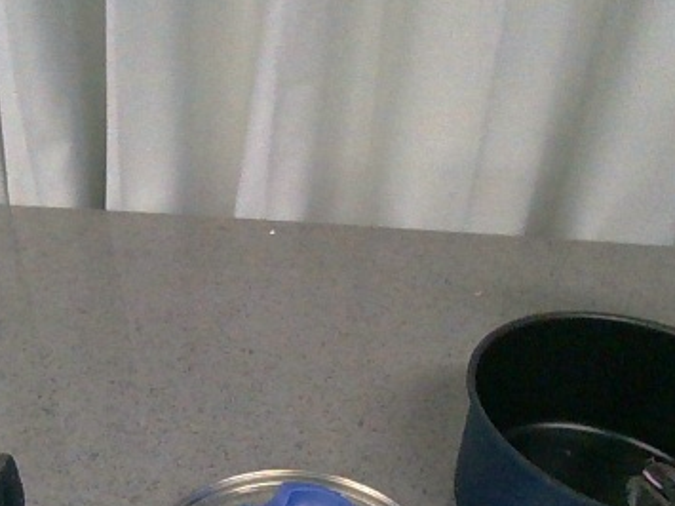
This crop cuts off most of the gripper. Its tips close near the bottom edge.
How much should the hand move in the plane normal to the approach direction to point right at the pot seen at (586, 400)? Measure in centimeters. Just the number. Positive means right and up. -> +19.8, -20.0
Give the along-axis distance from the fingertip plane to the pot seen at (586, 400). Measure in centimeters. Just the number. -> 30.0
